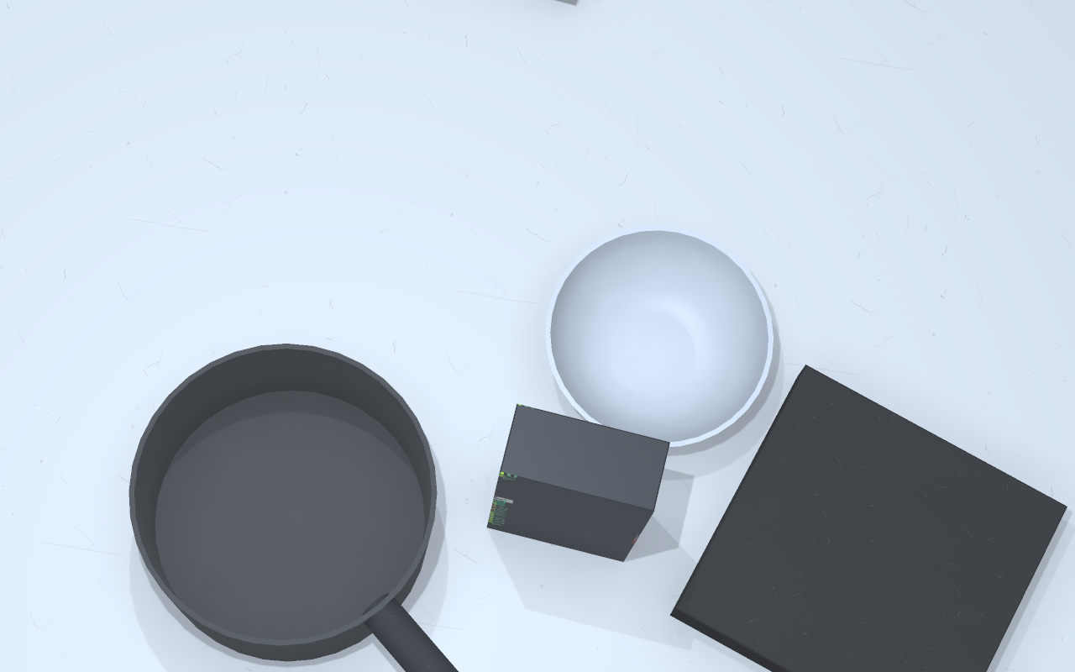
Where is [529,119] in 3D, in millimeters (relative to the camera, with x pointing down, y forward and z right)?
(-135, 1448, -5)

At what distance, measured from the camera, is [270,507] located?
137.2cm

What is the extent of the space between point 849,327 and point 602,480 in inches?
10.65

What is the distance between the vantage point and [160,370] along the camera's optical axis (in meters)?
1.39

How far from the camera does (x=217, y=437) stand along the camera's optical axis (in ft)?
4.53

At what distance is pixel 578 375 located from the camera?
1.39 meters

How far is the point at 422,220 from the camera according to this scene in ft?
4.68

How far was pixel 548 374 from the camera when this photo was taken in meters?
1.41

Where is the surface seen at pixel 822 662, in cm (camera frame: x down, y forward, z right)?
(18.9, 134.2, 16.5)

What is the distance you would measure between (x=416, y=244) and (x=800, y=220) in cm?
23.9

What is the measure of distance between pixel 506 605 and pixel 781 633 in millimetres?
163

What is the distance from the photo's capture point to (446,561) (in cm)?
137.4

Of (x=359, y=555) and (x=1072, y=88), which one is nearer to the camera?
(x=359, y=555)

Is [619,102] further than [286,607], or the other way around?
[619,102]

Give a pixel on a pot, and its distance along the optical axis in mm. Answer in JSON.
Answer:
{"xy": [288, 506], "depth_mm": 1373}

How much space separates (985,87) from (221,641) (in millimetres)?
591

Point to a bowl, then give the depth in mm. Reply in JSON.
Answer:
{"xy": [659, 334], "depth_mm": 1414}

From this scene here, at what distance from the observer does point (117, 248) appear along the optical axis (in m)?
1.41
